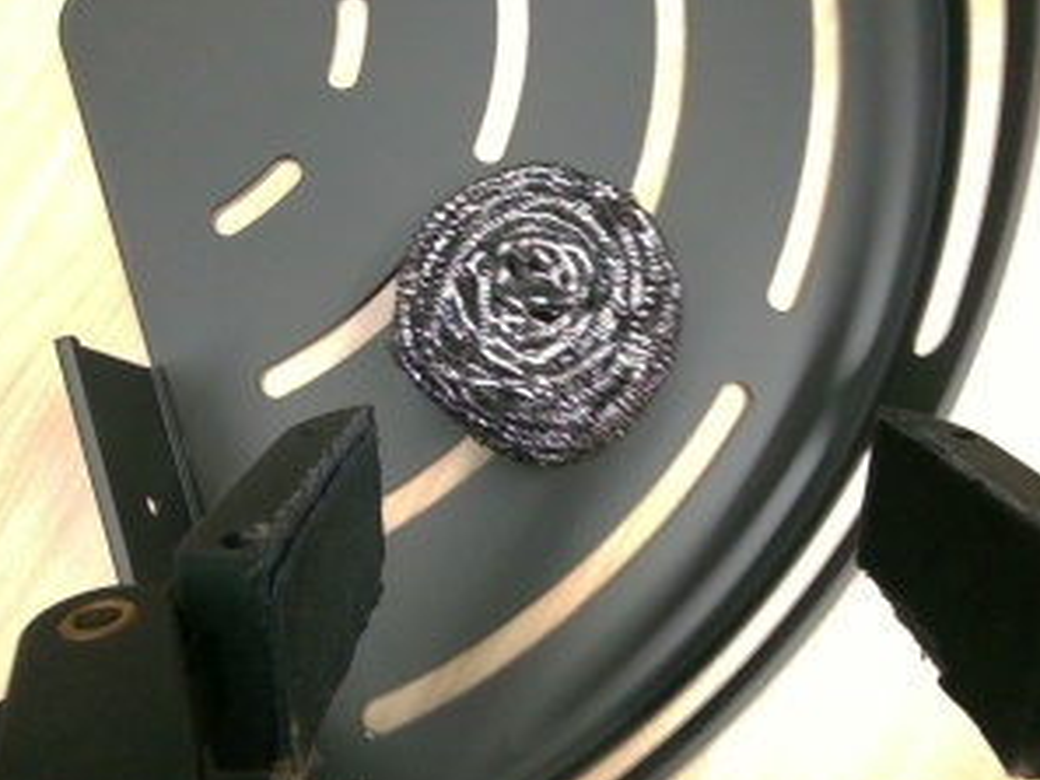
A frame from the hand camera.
A hand reaching in from which edge of the photo is more likely to knock the dark slotted corner tray located at column 208, row 103, left or right?
[1] left [2] right
Answer: [1]
With 12 o'clock as straight ahead, which is closer to the direction of the dark slotted corner tray located at column 208, row 103 for a viewer in front of the camera looking back at it: 3 o'clock or 9 o'clock?
[1] 9 o'clock [2] 3 o'clock
Answer: [2]
